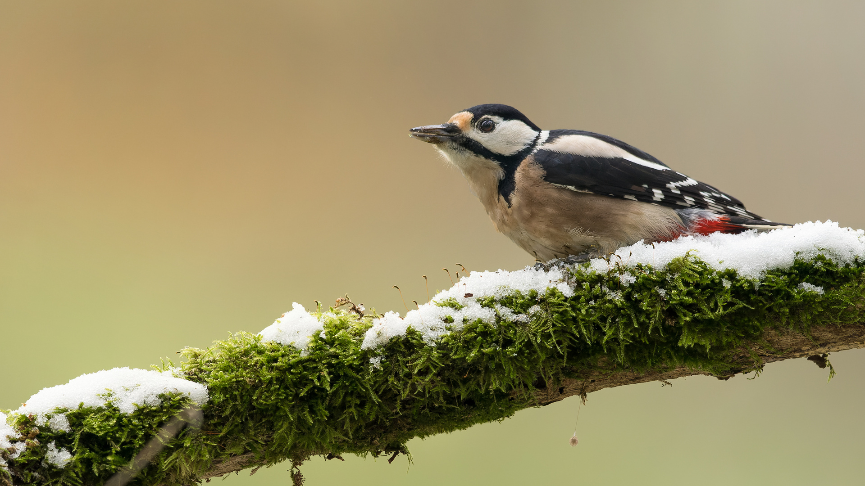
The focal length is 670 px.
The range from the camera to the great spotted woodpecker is 14.7 inches.
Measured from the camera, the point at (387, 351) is 11.1 inches away.
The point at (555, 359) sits 11.2 inches from the camera.
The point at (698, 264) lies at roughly 11.1 inches from the camera.
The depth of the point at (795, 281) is 10.6 inches.
